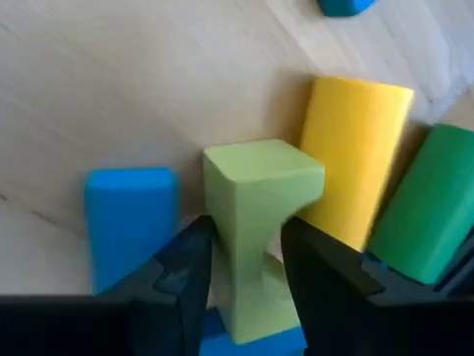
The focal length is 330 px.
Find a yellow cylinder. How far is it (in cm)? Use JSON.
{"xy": [358, 109], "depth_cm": 9.8}
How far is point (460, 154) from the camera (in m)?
0.123
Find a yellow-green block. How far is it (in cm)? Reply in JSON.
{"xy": [264, 178], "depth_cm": 9.1}
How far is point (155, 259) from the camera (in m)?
0.073
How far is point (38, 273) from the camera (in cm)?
11.2
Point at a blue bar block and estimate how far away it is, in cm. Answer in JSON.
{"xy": [132, 196], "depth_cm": 9.8}
